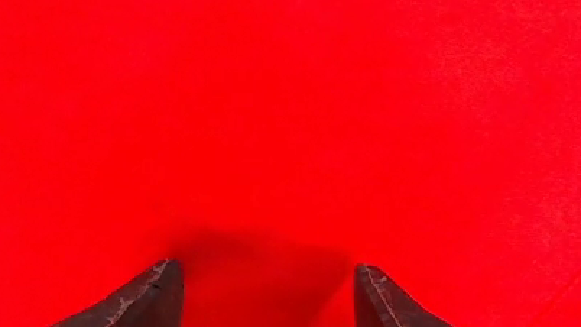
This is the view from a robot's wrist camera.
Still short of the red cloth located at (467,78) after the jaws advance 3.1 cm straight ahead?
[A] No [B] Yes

B

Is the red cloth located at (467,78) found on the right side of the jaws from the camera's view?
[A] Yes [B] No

A

